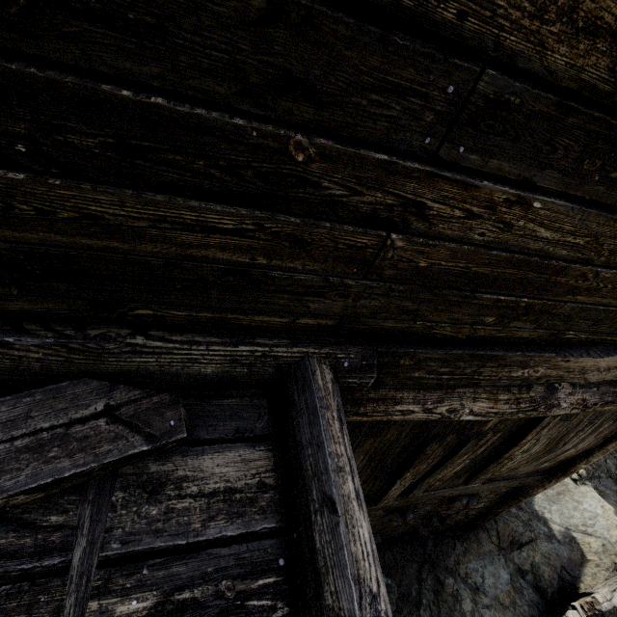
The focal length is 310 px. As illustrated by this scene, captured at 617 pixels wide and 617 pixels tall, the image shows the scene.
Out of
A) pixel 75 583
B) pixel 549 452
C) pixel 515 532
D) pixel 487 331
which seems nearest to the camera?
pixel 75 583

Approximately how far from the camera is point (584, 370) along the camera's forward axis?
2664 mm

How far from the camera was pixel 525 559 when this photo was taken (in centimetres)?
675

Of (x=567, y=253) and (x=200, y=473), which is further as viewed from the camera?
(x=567, y=253)

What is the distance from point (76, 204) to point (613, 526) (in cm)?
1245

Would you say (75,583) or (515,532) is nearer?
(75,583)

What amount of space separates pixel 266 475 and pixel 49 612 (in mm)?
883

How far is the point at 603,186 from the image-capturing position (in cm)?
132

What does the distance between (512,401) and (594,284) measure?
1.19 m

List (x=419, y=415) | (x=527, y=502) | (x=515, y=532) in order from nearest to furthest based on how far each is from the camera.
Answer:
(x=419, y=415) < (x=515, y=532) < (x=527, y=502)

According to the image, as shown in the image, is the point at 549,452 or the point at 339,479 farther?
the point at 549,452

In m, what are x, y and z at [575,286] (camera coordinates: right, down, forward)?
(1.63, -0.13, 1.89)

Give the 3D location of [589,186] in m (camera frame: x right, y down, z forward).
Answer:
(1.19, -0.52, 1.31)

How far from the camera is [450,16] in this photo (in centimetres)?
81

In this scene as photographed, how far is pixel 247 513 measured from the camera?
1448 mm

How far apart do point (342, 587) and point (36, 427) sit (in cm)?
139

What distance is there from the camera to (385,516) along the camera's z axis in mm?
4941

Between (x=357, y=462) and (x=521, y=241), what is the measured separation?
102 inches

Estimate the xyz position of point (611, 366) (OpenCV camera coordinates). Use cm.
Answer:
(269, 52, 273)

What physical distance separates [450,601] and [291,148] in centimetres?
830

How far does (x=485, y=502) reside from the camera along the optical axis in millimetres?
5707

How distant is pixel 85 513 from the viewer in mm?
1276

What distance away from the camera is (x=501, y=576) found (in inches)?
252
